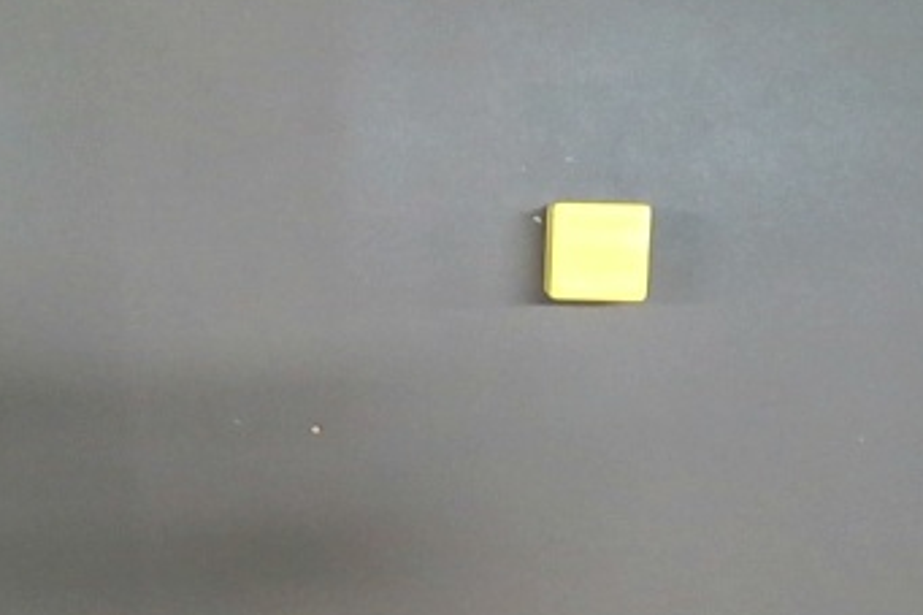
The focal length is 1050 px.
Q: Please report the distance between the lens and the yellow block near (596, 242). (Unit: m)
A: Roughly 0.542 metres.
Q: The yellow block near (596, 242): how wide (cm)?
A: Best guess: 5.2 centimetres.
